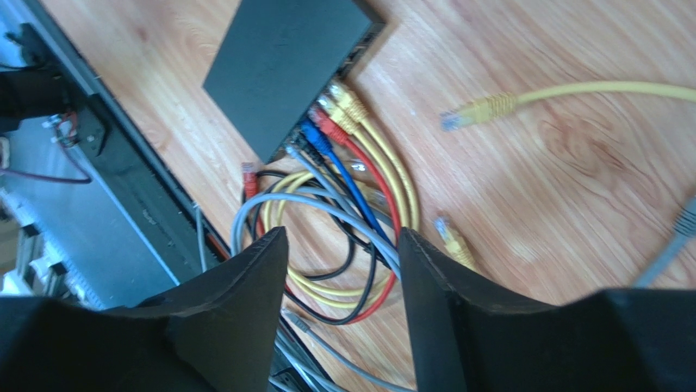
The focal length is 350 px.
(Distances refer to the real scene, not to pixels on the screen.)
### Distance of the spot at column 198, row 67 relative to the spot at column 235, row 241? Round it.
Best guess: 20 cm.

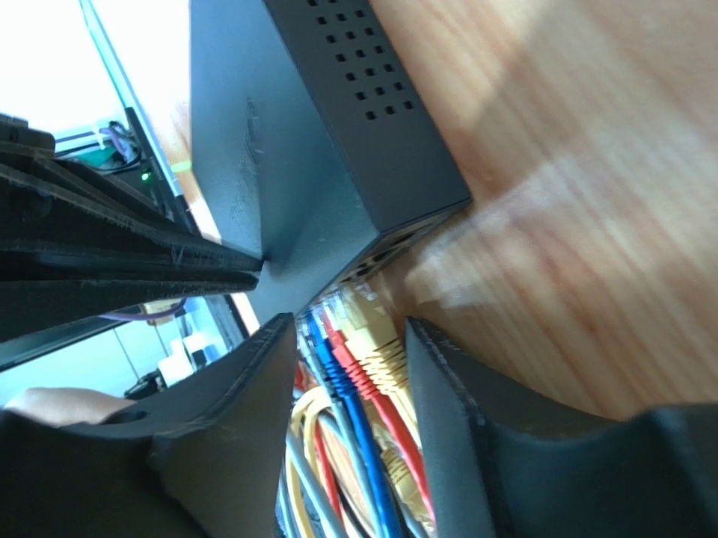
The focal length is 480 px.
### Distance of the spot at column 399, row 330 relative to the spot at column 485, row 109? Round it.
Best guess: 9 cm.

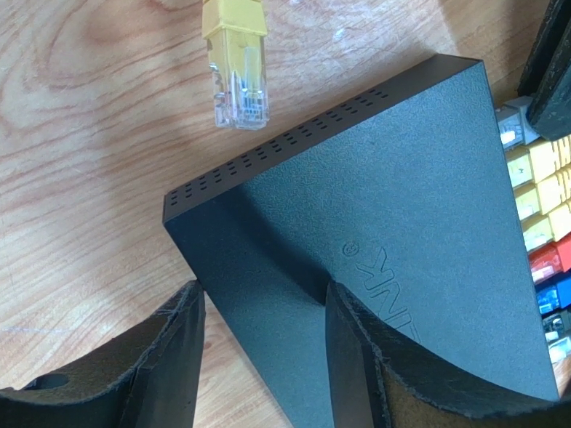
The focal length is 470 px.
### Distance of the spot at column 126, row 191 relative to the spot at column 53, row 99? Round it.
Best guess: 3 cm.

